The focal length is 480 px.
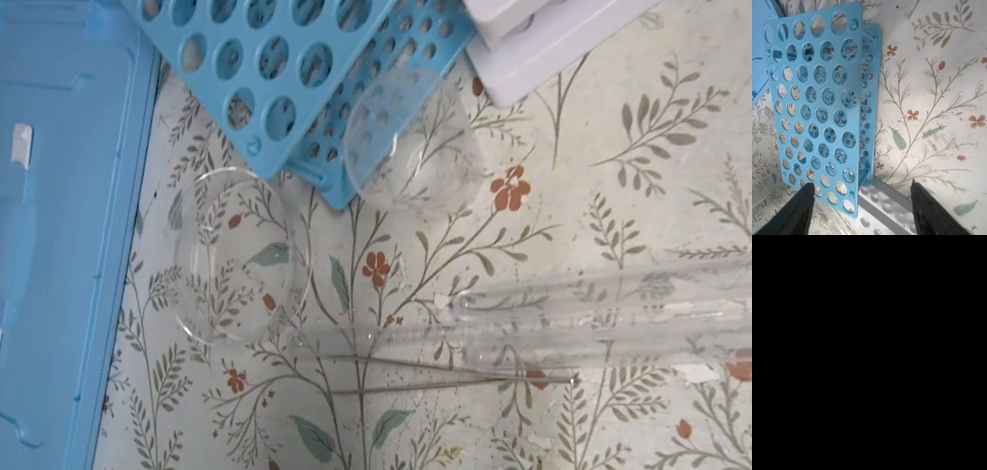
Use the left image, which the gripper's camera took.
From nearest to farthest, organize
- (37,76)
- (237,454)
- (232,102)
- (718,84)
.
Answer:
1. (718,84)
2. (232,102)
3. (237,454)
4. (37,76)

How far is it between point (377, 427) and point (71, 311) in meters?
0.235

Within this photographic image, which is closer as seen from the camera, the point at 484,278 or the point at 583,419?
the point at 583,419

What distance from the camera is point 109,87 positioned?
0.354 metres

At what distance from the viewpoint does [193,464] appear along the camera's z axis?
0.288 m

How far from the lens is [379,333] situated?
0.238 m

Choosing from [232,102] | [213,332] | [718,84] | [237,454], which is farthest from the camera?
[213,332]

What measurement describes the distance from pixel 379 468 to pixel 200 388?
0.408 feet

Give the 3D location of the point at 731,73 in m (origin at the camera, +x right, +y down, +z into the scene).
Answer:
(0.139, -0.059, 0.178)

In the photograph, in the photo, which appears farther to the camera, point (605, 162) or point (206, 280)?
point (206, 280)

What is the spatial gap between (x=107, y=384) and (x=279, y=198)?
0.171 m

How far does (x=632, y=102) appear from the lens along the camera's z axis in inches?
7.66

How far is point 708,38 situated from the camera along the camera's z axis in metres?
0.184

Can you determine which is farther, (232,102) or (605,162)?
(232,102)

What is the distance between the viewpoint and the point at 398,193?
244 mm

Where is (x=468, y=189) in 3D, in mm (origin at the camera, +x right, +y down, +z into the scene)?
(45, -19, 226)

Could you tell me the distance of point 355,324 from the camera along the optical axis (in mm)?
246

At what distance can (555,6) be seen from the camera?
0.206 meters

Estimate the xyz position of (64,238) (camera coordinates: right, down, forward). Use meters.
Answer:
(-0.204, 0.006, 0.360)

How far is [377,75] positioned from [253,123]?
0.177ft

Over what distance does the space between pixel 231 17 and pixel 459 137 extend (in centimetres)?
10.7

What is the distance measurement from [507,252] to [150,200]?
0.767 ft

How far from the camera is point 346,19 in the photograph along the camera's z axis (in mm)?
199
